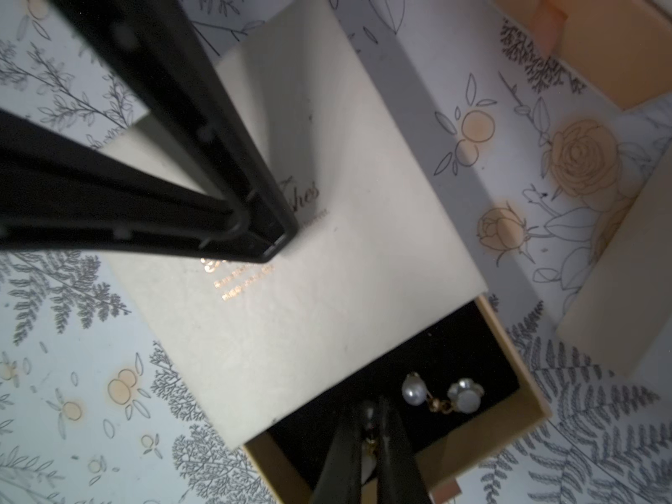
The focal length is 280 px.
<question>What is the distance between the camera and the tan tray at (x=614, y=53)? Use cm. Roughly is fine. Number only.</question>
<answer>8</answer>
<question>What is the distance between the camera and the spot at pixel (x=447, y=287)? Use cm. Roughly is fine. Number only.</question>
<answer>8</answer>
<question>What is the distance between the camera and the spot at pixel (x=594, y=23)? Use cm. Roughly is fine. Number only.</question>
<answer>8</answer>
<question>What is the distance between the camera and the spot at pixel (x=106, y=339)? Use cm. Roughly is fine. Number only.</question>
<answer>13</answer>
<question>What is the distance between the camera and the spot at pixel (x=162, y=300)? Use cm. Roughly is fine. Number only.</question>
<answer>9</answer>
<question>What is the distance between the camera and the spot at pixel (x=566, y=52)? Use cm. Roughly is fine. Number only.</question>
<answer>9</answer>
